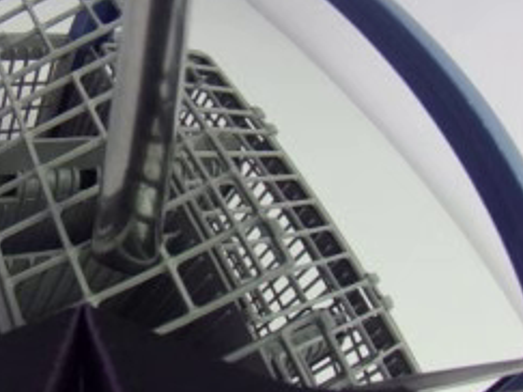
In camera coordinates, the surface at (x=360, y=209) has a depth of 490 millimeters.
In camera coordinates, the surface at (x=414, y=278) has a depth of 467 millimeters.
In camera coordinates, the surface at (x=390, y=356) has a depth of 184 millimeters.
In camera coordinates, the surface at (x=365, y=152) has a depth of 584 millimeters.
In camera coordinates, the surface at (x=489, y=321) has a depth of 508 millimeters.
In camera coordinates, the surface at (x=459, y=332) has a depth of 456 millimeters.
